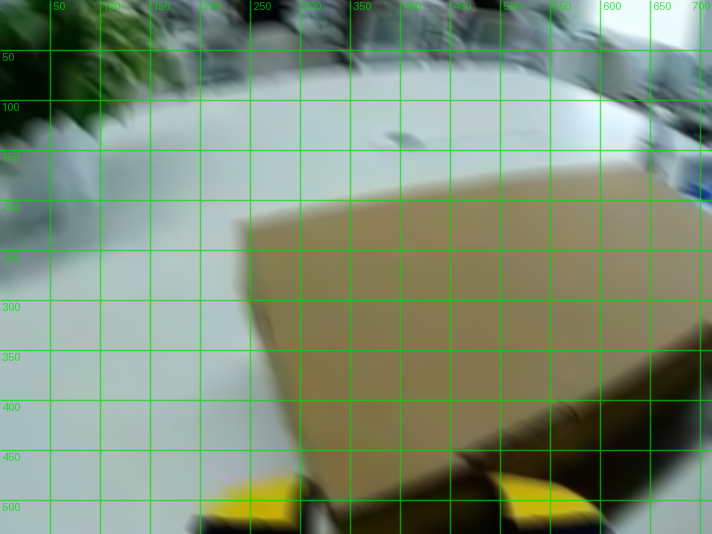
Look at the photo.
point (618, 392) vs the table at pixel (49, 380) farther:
table at pixel (49, 380)
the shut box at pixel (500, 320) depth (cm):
15
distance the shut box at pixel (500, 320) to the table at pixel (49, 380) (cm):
30
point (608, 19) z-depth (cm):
411
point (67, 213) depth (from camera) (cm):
45
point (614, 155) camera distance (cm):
55
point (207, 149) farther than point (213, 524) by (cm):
50
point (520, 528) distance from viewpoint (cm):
7
